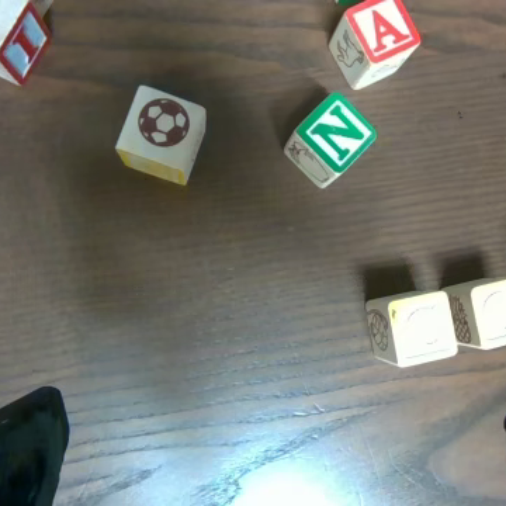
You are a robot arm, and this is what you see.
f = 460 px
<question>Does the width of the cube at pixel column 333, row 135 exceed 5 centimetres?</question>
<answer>no</answer>
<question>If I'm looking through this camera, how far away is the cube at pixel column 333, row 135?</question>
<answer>20.7 centimetres</answer>
